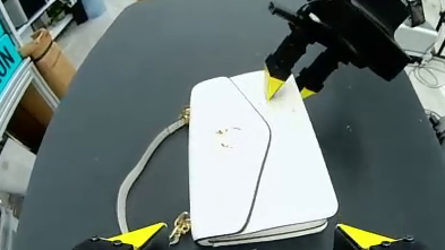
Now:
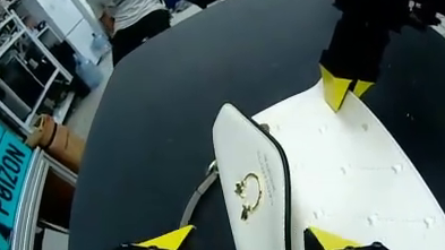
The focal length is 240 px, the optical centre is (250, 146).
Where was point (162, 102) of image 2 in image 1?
[158, 53]
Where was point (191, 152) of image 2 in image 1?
[168, 102]
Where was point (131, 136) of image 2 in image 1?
[123, 73]
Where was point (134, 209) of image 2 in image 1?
[107, 132]
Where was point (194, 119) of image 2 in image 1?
[179, 75]
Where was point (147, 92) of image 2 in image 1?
[148, 40]
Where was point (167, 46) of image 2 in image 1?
[177, 7]
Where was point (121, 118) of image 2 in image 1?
[118, 55]
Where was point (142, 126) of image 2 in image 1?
[134, 67]
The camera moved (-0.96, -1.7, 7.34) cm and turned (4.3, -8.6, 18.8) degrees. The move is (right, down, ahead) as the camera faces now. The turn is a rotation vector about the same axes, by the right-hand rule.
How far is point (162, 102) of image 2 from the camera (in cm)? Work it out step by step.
In image 1: (158, 53)
Lens distortion: too large to triangulate
Depth ≈ 40.7 cm
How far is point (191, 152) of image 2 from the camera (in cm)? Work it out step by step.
In image 1: (168, 102)
Lens distortion: too large to triangulate
Depth ≈ 31.3 cm
